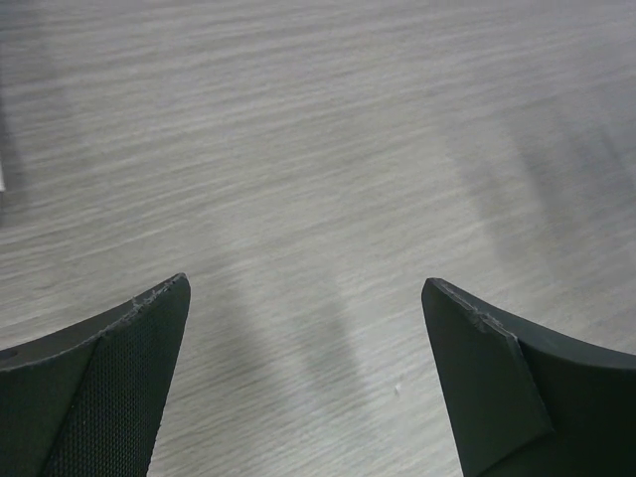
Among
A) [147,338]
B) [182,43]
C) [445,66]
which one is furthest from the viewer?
[445,66]

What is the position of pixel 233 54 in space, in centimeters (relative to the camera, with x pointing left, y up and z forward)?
(6.3, 13.6, 28.3)

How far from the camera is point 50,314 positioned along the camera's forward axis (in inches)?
8.37

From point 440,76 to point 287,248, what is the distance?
7.71 inches

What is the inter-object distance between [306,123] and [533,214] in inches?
7.31

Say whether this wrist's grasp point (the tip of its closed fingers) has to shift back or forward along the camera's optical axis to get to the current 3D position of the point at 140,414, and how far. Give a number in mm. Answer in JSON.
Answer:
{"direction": "back", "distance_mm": 43}

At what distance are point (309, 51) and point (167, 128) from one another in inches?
4.88

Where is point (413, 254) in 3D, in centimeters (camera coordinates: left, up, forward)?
(-6.5, -1.0, 26.7)

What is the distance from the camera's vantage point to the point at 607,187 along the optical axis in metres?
0.321

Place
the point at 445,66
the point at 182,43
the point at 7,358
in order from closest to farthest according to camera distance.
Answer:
the point at 7,358, the point at 182,43, the point at 445,66

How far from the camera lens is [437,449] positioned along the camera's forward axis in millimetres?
234

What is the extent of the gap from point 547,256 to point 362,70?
0.200 m

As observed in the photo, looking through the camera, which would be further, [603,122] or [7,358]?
[603,122]

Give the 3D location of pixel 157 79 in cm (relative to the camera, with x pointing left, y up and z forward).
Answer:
(11.1, 11.1, 26.5)

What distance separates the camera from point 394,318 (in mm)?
252

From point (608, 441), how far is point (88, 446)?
9.8cm

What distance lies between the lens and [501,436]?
0.091 meters

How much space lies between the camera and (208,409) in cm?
21.6

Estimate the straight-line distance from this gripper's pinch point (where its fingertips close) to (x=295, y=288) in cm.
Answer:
9.6

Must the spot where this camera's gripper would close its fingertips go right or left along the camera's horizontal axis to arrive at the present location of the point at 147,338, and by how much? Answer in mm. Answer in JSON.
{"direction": "left", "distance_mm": 46}

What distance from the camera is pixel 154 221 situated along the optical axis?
0.782 feet

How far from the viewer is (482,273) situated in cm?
27.4

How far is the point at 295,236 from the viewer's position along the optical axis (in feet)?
0.833

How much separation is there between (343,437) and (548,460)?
6.60 inches

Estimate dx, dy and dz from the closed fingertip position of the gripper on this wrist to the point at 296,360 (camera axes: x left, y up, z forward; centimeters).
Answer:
(1.0, -5.3, 8.3)

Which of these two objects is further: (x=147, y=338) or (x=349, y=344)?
(x=349, y=344)

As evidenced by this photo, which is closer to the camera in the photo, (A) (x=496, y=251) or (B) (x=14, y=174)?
(B) (x=14, y=174)
